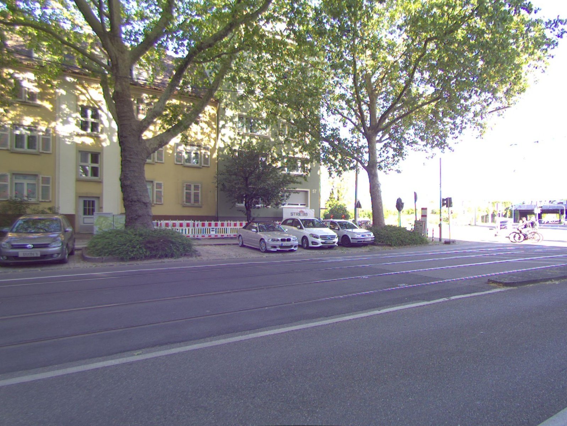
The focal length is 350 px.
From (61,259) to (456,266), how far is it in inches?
494

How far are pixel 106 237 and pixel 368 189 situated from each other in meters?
15.4

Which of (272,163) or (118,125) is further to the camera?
(272,163)

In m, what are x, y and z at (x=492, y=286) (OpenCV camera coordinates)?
(4.35, 1.46, 7.02)

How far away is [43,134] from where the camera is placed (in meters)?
22.9

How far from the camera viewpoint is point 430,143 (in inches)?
995

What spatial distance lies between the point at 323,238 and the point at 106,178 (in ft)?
52.8

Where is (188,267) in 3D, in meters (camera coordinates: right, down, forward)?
(-2.61, 1.44, 9.86)

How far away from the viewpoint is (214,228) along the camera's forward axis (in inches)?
858

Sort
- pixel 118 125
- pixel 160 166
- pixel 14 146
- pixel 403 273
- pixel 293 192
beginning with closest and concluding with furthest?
pixel 403 273 < pixel 118 125 < pixel 14 146 < pixel 160 166 < pixel 293 192

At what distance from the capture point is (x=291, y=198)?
104 ft

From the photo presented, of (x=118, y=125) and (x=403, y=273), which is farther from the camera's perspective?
(x=118, y=125)

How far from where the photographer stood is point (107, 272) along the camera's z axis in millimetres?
9029

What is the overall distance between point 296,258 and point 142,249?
5.76 m

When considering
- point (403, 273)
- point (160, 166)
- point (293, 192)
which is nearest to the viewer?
point (403, 273)

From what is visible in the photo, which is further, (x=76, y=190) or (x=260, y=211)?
(x=260, y=211)

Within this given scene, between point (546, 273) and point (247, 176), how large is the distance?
1947 centimetres

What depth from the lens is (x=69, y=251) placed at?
47.5 feet

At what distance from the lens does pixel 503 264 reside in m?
10.3

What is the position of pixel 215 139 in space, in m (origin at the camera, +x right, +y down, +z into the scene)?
(-5.34, -5.63, 28.33)

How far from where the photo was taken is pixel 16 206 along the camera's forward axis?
22.1m

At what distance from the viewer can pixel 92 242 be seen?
13.6 metres

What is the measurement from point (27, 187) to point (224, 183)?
11.8m
